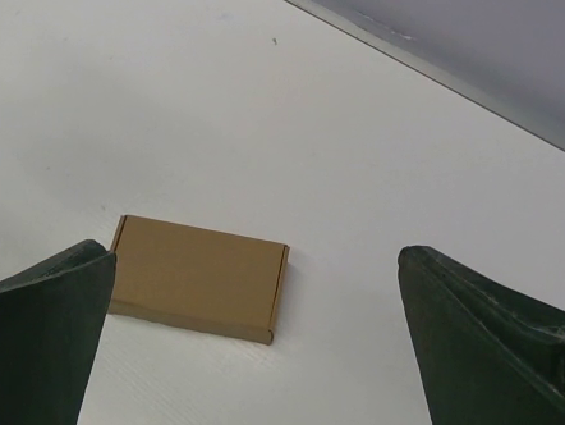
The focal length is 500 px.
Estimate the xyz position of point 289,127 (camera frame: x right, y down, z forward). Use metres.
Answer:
(0.009, -0.110, 0.643)

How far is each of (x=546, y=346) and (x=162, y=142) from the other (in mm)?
591

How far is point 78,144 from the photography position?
0.619 meters

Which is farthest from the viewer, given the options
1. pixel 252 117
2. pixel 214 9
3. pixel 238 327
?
pixel 214 9

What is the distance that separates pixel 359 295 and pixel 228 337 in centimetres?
15.2

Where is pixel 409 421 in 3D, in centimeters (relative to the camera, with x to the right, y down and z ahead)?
(12.8, 21.1, 52.2)

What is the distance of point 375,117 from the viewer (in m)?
0.655

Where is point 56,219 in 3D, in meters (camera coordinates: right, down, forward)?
(-0.266, 0.008, 0.581)

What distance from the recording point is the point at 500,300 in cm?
9.6

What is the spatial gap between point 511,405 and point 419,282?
0.155 ft

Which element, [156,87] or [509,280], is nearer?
[509,280]

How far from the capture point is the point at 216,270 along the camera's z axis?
517mm

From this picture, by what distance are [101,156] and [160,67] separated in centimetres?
15.2

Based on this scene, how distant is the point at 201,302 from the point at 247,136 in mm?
231

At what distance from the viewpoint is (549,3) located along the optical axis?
55.0 centimetres

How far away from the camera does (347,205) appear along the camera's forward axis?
1.992ft

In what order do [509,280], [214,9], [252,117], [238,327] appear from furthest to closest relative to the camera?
[214,9] → [252,117] → [509,280] → [238,327]

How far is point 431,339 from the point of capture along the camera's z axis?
0.124m

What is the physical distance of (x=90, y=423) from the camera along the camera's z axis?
50.4cm

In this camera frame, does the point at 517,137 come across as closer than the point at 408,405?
No

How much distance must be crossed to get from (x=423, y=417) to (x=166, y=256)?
1.015ft

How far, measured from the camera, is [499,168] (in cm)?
63.7

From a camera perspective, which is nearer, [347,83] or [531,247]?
[531,247]
